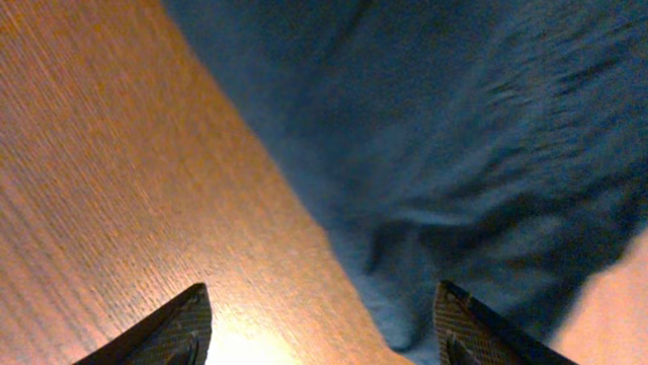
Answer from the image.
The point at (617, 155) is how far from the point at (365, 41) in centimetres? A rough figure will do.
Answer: 20
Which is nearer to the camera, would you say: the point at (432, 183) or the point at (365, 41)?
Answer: point at (365, 41)
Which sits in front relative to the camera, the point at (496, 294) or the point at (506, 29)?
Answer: point at (506, 29)
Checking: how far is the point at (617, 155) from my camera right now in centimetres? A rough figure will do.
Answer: 22
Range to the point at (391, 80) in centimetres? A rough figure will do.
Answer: 16
